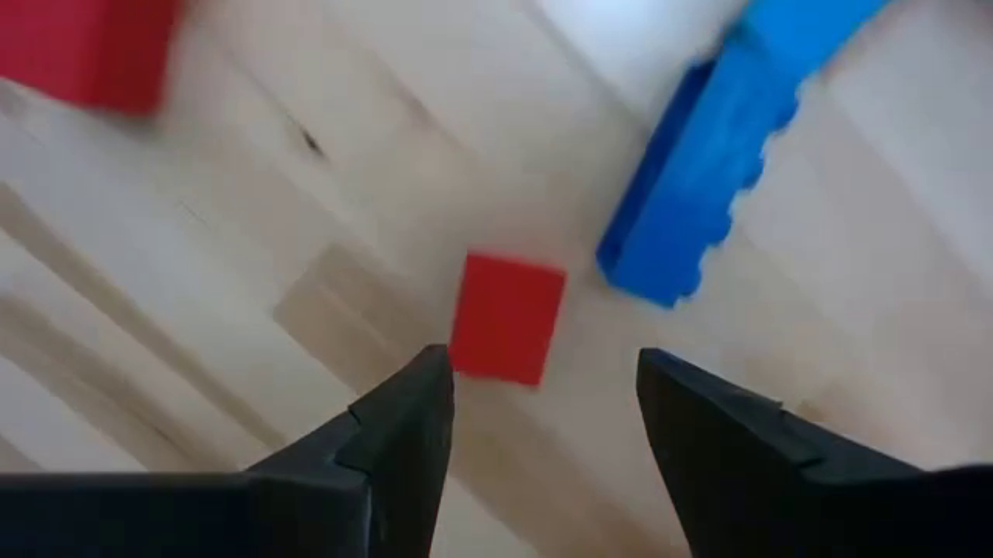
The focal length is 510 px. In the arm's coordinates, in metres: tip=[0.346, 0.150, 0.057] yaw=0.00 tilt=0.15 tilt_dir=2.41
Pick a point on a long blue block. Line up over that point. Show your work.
Long blue block: at (733, 106)
Going straight down, the gripper lands at: (556, 306)
Gap right in the image ≈ 0.041 m
Gap up in the image ≈ 0.056 m
Image right, in the arm's axes = (cos(yaw), sin(yaw)) = (cos(0.00), sin(0.00)) = (1.000, 0.000)
Image up, in the arm's axes = (-sin(yaw), cos(yaw)) = (0.000, 1.000)
Move = gap right * image right + gap up * image up = 0.041 * (1.000, 0.000) + 0.056 * (0.000, 1.000) = (0.041, 0.056) m
New position = tip + move = (0.346, 0.150) + (0.041, 0.056) = (0.387, 0.206) m
Length of the move = sqrt(0.041^2 + 0.056^2) = 0.069 m
Lined up to begin with (within 0.02 m)? 0.069 >= 0.02, so no
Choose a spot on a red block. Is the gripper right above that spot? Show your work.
Red block: at (512, 289)
Going straight down, the gripper lands at: (556, 306)
Gap right in the image ≈ -0.013 m
Gap up in the image ≈ 0.005 m
Image right, in the arm's axes = (cos(yaw), sin(yaw)) = (cos(0.00), sin(0.00)) = (1.000, 0.000)
Image up, in the arm's axes = (-sin(yaw), cos(yaw)) = (0.000, 1.000)
Move = gap right * image right + gap up * image up = -0.013 * (1.000, 0.000) + 0.005 * (0.000, 1.000) = (-0.013, 0.005) m
New position = tip + move = (0.346, 0.150) + (-0.013, 0.005) = (0.333, 0.155) m
Length of the move = sqrt((-0.013)^2 + 0.005^2) = 0.014 m
Lined up (within 0.02 m)? 0.014 < 0.02, so yes
